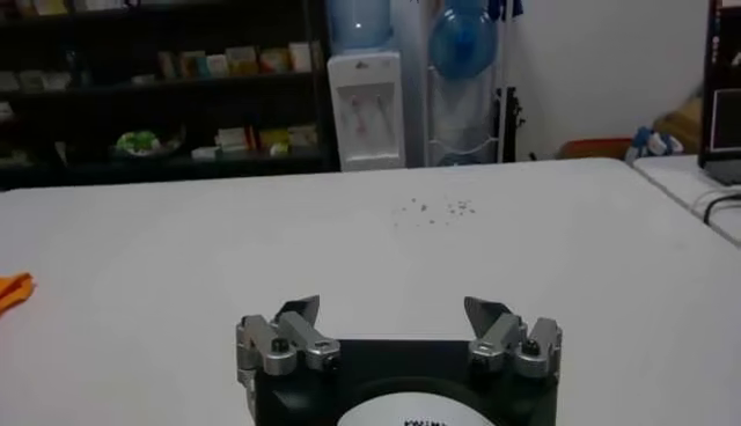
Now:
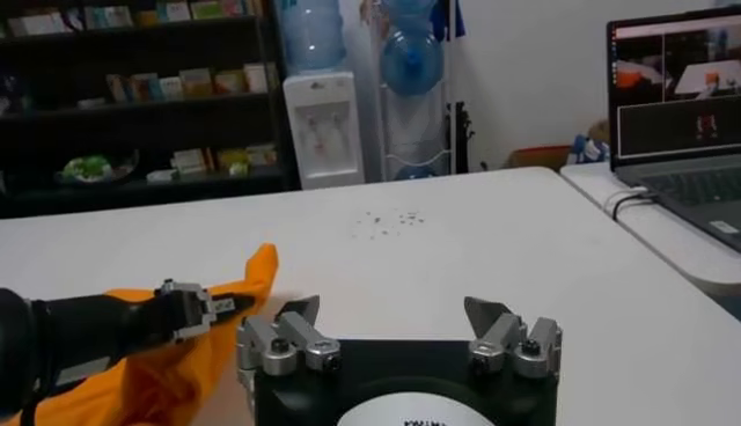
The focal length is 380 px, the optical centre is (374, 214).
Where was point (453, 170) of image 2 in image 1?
[499, 160]
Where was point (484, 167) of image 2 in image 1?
[533, 158]
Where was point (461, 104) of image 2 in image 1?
[512, 90]
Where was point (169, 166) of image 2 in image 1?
[213, 143]
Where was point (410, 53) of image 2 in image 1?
[461, 33]
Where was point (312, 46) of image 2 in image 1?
[358, 24]
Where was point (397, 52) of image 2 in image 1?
[447, 32]
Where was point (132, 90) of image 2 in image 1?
[181, 67]
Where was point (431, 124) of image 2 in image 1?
[478, 110]
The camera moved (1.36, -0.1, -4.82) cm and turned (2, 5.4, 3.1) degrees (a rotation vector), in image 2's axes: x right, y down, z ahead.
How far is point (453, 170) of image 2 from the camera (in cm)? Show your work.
Same point in image 1: (499, 160)
Lens distortion: small
Without the rotation = (499, 160) rotated by (-2, -5.4, -3.1) degrees = (457, 169)
Shift in x = 457 - 453 = 4 px, too small to triangulate
Estimated depth: about 184.7 cm
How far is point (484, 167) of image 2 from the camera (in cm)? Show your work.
Same point in image 1: (533, 158)
Lens distortion: small
Without the rotation = (533, 158) rotated by (-2, -5.4, -3.1) degrees = (489, 166)
Shift in x = 489 - 484 = 5 px, too small to triangulate
Estimated depth: about 198.9 cm
